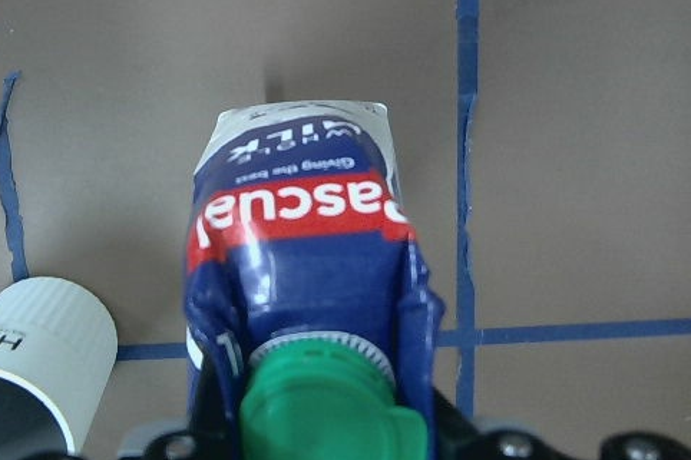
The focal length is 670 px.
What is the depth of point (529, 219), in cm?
34.8
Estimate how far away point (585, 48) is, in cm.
32.5
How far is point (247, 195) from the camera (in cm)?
15.3
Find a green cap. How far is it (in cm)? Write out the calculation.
Location: (323, 424)
Edges: (240, 414), (419, 414)
Apparent size = 419 - 240 = 179 px
Actual size ≈ 3.5 cm
Distance from the camera = focal length · actual size / apparent size = 670 · 3.5 / 179 = 13.1 cm
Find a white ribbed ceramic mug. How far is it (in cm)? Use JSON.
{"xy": [23, 414], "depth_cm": 35.7}
